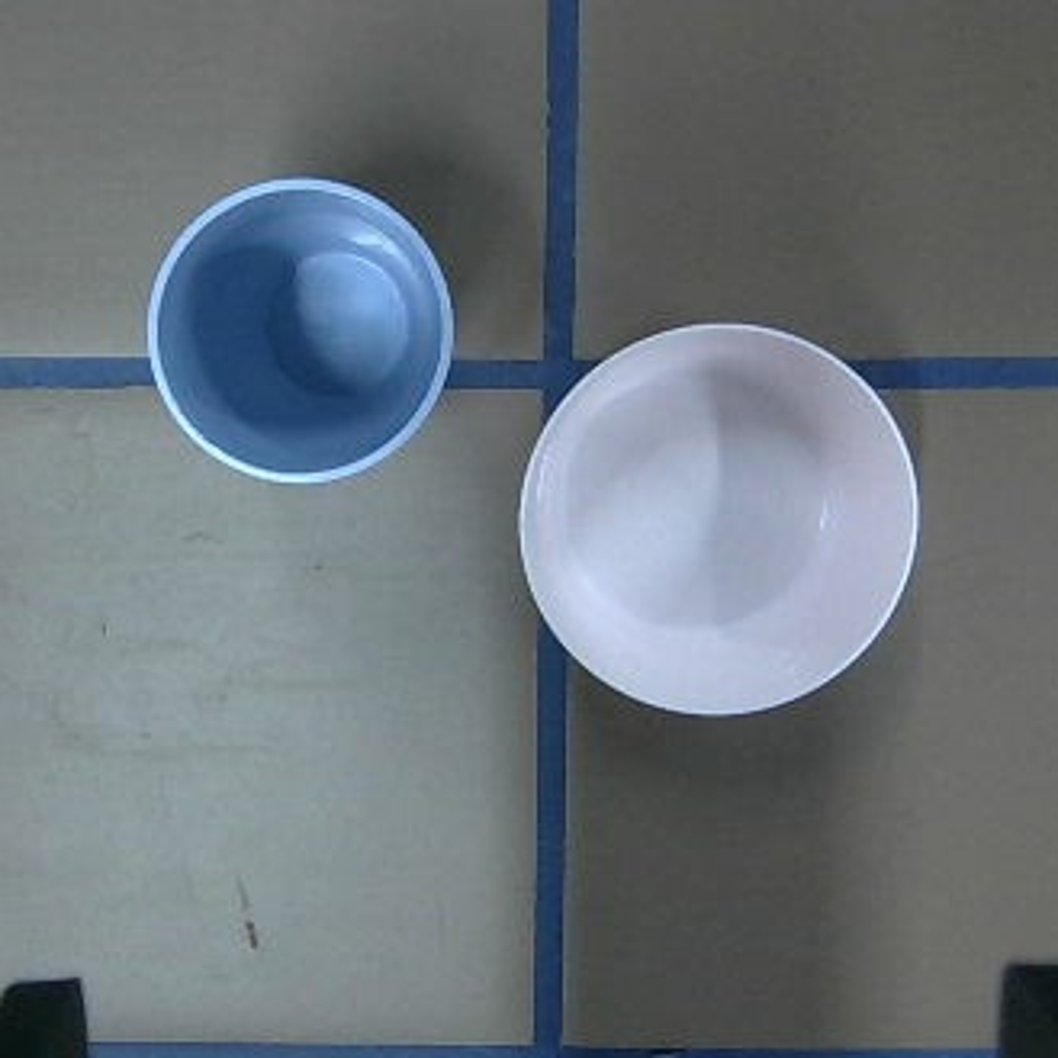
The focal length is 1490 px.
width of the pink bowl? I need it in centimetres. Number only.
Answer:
11.9
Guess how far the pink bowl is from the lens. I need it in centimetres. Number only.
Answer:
48.7
